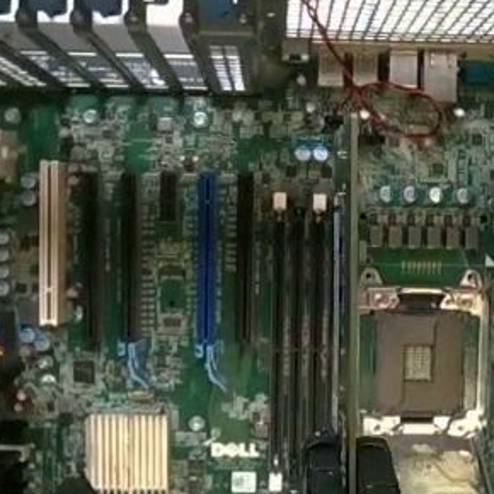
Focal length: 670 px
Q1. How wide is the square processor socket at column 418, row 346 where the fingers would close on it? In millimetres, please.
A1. 49 millimetres, roughly.

